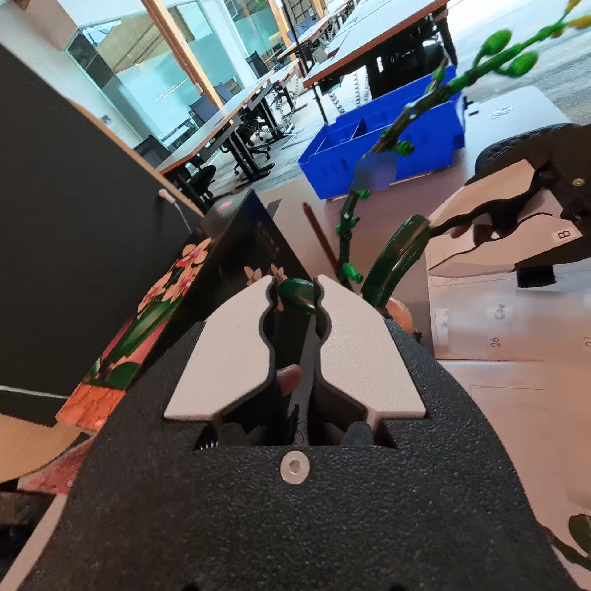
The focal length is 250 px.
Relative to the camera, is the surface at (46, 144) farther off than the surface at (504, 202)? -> yes
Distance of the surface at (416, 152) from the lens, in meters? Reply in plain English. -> The surface at (416, 152) is at a depth of 0.434 m.
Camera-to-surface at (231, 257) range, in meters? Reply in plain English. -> The surface at (231, 257) lies at roughly 0.246 m from the camera.
